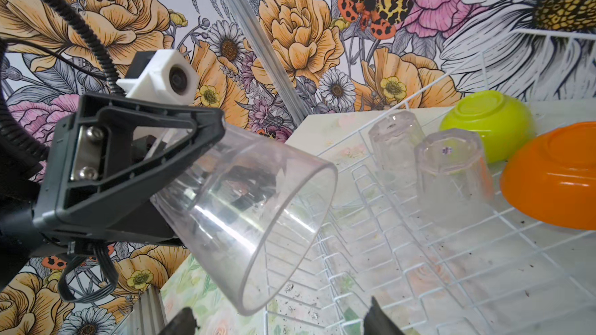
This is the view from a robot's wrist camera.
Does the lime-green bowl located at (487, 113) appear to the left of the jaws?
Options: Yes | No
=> No
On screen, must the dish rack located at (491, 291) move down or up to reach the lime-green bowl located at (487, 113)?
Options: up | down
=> up
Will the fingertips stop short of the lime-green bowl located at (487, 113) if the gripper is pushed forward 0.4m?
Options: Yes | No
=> No
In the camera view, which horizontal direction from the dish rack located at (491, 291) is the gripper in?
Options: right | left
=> left
